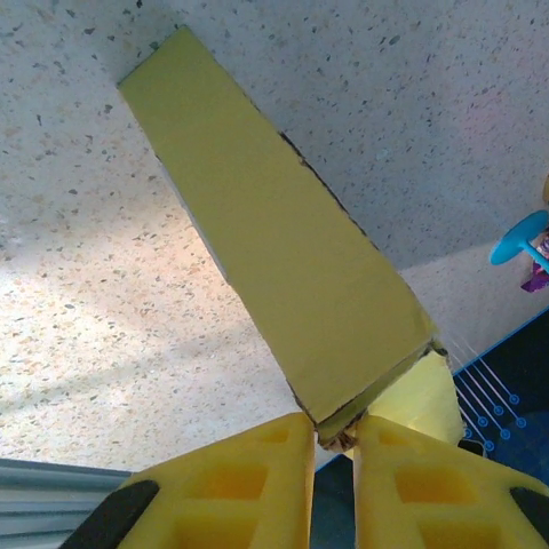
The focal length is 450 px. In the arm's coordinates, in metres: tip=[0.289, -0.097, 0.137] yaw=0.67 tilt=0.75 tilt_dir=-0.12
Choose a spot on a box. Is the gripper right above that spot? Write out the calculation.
Box: pixel (293, 263)
Going straight down, the gripper lands at: (133, 115)
Gap right in the image ≈ 0.011 m
Gap up in the image ≈ 0.016 m (as if seen from straight overhead; perspective puts the point's pixel below the landing spot)
Image right, in the arm's axes = (cos(yaw), sin(yaw)) = (cos(0.67), sin(0.67)) = (0.784, 0.621)
Image up, in the arm's axes = (-sin(yaw), cos(yaw)) = (-0.621, 0.784)
Move = gap right × image right + gap up × image up = 0.011 × (0.784, 0.621) + 0.016 × (-0.621, 0.784) = (-0.001, 0.019) m
Target = tip + move = (0.289, -0.097) + (-0.001, 0.019) = (0.288, -0.078) m
Distance to move = √((-0.001)² + 0.019²) = 0.019 m
Lined up (within 0.02 m)? 0.019 < 0.02, so yes
